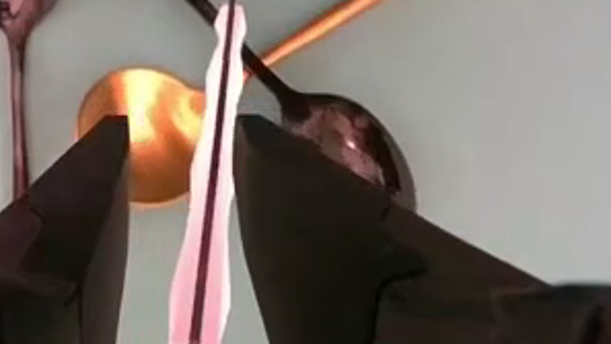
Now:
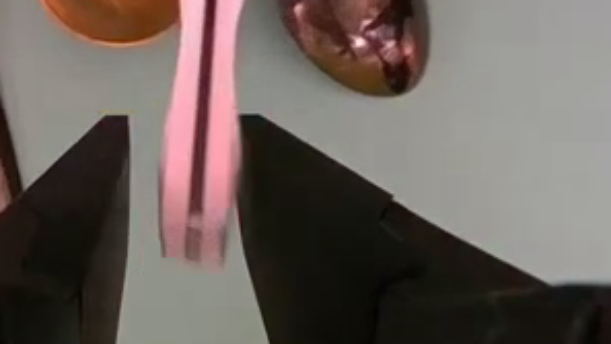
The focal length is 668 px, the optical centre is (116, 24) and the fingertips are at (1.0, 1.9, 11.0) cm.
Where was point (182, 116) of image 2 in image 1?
[194, 270]
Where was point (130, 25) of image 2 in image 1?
[153, 188]
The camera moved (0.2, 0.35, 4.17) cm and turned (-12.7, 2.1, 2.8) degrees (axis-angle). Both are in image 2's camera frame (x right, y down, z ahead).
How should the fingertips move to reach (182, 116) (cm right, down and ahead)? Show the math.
In image 1: (194, 270)
Lens distortion: small, but the shift is too small to rely on once the turn is undone
Depth by eye ≈ 10.6 cm
Right of the camera = (x - centre x) · depth / focal length = (182 - 116) · 10.6 / 668 = 1.0 cm
Down from the camera = (y - centre y) · depth / focal length = (116 - 24) · 10.6 / 668 = 1.5 cm
Offset = (right, down, depth) - fingertips = (1.0, 1.5, 10.6) - (1.0, 1.9, 11.0) = (0.0, -0.4, -0.4) cm
If I closed now, would that point be between the fingertips? yes
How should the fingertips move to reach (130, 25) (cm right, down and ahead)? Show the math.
In image 1: (153, 188)
Lens distortion: small
Without the rotation = (153, 188) rotated by (12.7, -2.1, -2.8) degrees = (132, 35)
Disparity in y = 35 - 25 = 10 px
Pixels from centre = 35 - 24 = 11 px
Depth = (focal length · move down - pixels from centre · move ahead) / disparity = (668 · 0.35 - 11 · 4.17) / 10 = (233.8 - 45.87) / 10 = 187.93 / 10 = 18.8 cm
Right of the camera = (x - centre x) · depth / focal length = (130 - 116) · 18.8 / 668 = 0.4 cm
Down from the camera = (y - centre y) · depth / focal length = (25 - 24) · 18.8 / 668 = 0.0 cm
Offset = (right, down, depth) - fingertips = (0.4, 0.0, 18.8) - (1.0, 1.9, 11.0) = (-0.6, -1.9, 7.8) cm
If I closed now, would that point be between the fingertips? no
